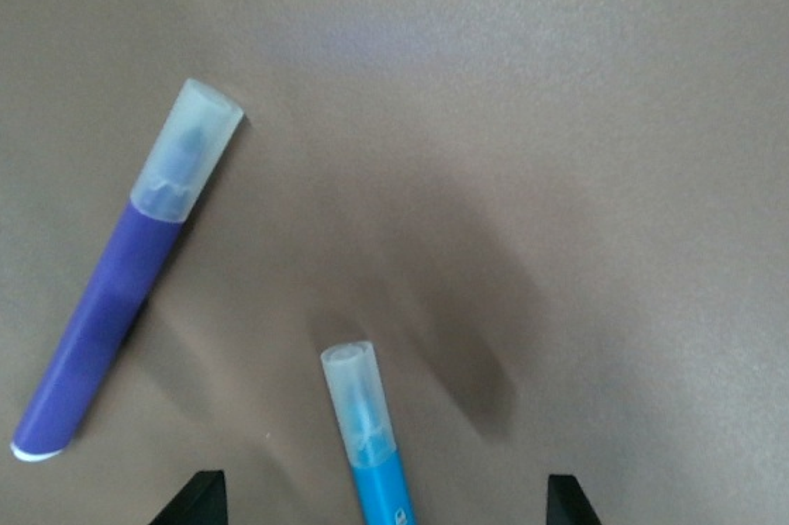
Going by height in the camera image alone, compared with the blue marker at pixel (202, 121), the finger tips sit lower.
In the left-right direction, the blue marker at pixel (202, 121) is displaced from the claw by 0.048 m left.
